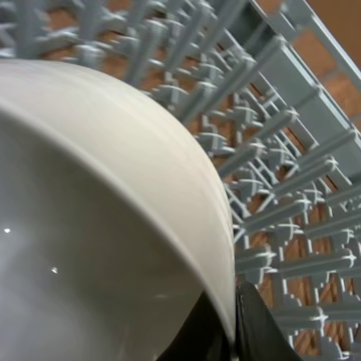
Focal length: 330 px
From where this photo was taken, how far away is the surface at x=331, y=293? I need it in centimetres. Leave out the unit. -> 25.6
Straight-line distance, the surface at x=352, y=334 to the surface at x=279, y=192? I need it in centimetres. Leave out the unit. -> 12.9
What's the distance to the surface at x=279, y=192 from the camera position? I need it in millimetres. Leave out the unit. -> 265
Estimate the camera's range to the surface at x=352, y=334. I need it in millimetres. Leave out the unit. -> 246
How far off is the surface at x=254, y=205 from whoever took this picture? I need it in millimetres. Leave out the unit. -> 263
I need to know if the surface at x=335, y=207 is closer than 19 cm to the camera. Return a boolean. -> False
